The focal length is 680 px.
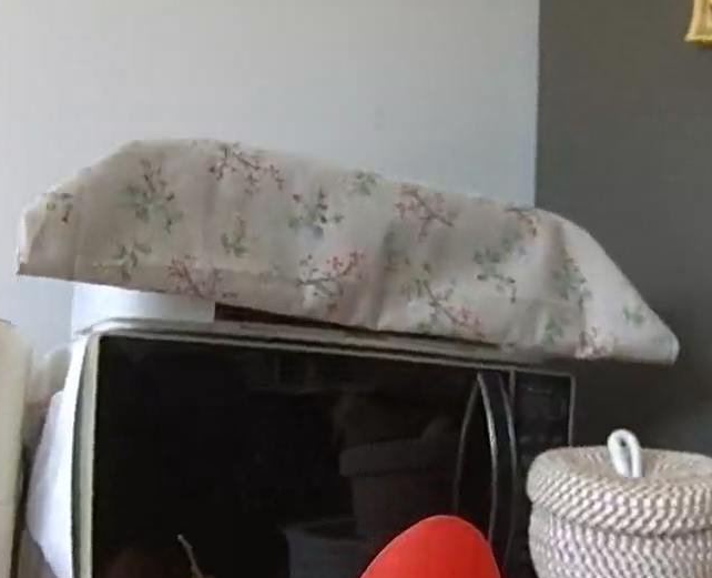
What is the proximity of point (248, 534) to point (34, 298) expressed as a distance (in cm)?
41.6

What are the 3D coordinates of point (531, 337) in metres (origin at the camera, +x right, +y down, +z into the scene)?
(0.159, 0.042, 0.734)

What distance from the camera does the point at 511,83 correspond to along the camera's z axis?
1.218 meters

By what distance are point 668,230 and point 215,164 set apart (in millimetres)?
578

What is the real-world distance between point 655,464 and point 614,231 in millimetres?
478

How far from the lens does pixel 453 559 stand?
0.129 meters

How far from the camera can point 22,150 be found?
882 mm

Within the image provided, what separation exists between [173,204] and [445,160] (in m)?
0.626

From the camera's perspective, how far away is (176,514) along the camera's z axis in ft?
1.943

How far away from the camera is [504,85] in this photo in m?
1.209

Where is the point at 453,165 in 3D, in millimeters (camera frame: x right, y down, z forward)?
(134, -176, 1149)

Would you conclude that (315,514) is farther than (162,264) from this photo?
Yes

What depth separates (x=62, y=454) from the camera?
60.1cm

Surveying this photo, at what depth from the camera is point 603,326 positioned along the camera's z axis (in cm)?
75.6

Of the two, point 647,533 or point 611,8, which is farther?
point 611,8

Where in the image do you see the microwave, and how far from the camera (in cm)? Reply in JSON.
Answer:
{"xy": [301, 480], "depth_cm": 64.7}

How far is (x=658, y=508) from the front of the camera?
51.3cm

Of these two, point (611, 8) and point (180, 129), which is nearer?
point (180, 129)
